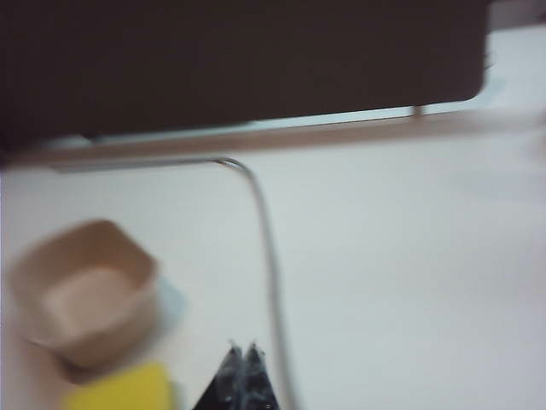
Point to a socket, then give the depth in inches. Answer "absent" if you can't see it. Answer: absent
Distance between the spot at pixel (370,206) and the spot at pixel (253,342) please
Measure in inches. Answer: About 7.7 in.
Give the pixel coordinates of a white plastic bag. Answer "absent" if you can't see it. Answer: absent
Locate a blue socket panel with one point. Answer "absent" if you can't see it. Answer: absent
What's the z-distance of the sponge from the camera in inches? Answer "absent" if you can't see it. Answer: About 10.3 in.
